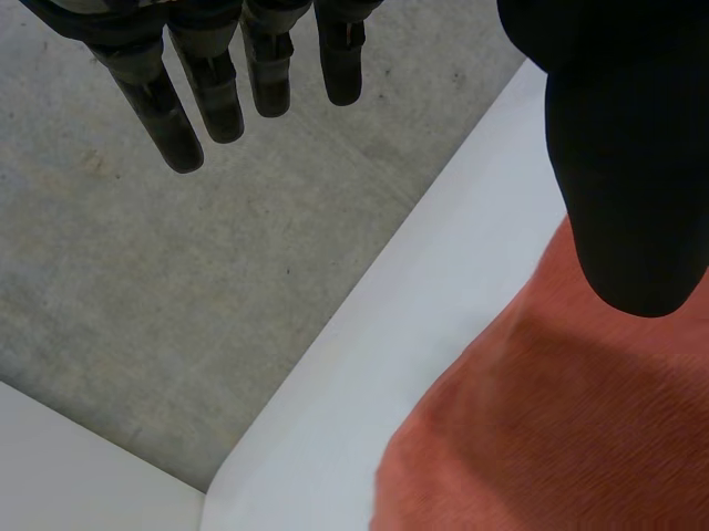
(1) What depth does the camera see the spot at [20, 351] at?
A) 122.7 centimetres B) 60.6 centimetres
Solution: B)
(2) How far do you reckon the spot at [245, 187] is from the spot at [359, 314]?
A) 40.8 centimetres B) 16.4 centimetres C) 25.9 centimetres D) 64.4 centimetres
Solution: C)
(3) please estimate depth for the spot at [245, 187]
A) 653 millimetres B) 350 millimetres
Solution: A)
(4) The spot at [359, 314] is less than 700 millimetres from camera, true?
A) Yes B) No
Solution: A)
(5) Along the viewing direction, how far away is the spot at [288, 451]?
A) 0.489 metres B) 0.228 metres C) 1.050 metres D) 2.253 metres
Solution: A)
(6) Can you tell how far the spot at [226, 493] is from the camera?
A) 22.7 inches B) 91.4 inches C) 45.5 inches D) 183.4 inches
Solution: A)
